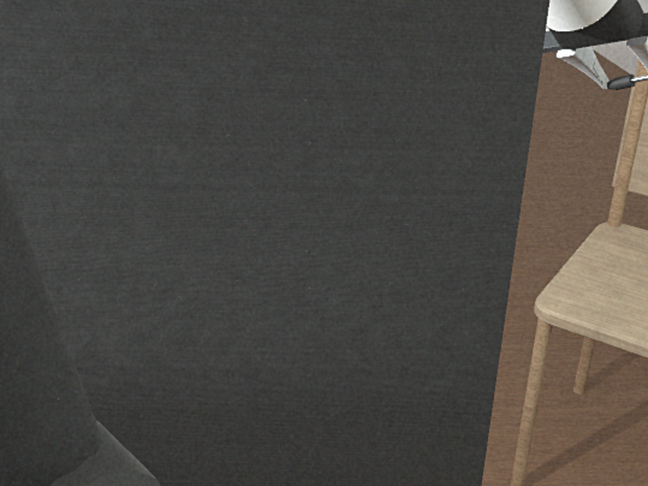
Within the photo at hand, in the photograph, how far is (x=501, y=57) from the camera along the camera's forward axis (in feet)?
1.76

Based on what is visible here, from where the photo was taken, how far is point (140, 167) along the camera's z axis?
58.4 cm

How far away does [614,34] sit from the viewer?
60.3 centimetres

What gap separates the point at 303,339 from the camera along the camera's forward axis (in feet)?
2.14

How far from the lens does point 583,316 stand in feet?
4.79

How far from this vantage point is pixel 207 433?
2.305 ft

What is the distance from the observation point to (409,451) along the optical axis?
0.71 m
